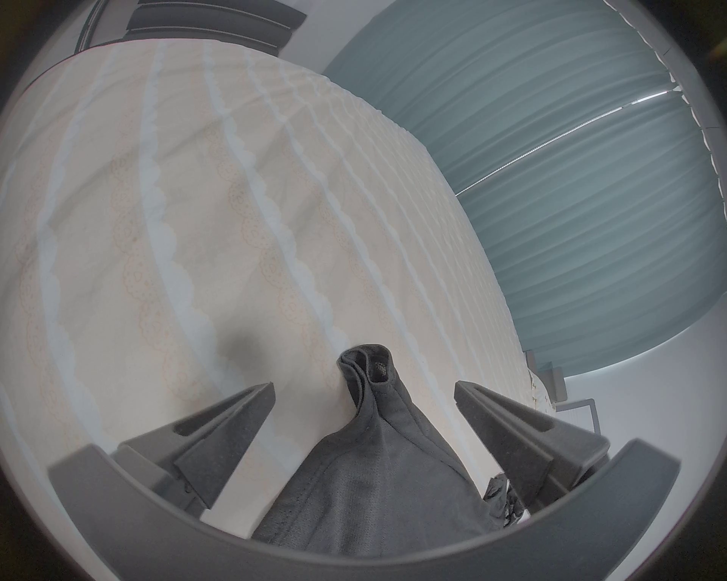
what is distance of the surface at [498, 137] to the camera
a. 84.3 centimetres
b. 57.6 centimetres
a.
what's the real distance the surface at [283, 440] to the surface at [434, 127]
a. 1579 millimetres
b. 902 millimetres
a.
